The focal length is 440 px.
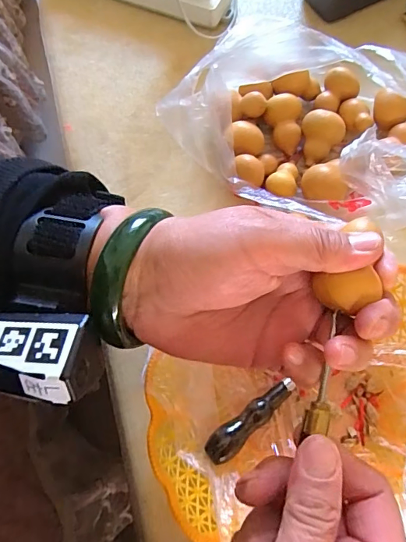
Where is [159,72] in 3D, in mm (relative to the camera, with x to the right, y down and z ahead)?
(-43, -200, 425)

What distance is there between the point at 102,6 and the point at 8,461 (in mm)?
485

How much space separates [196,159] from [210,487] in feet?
0.72

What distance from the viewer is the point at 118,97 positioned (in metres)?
0.42

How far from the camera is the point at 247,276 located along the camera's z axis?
7.86 inches

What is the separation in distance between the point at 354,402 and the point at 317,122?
0.729 ft

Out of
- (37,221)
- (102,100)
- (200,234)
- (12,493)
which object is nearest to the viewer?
(200,234)

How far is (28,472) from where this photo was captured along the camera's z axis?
1.731 ft

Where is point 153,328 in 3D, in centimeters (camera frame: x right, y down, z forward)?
(-2.3, 2.6, 23.0)

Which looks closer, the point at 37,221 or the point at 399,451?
the point at 37,221

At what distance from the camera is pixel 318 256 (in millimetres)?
201

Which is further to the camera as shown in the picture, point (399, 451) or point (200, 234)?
point (399, 451)

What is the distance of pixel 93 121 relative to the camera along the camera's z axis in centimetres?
40.9

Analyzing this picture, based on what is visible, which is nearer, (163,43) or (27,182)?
(27,182)

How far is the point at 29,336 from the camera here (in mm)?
210

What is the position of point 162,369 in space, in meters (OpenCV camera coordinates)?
(-0.023, 0.058, 0.292)

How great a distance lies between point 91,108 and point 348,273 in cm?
31.2

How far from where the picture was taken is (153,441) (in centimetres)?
28.1

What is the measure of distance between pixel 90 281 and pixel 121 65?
0.983 ft

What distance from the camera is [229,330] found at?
23.2 centimetres

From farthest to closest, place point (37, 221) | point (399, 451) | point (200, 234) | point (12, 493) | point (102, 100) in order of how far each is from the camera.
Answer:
point (12, 493), point (102, 100), point (399, 451), point (37, 221), point (200, 234)

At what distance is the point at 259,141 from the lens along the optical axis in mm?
364

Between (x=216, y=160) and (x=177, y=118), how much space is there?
43 millimetres
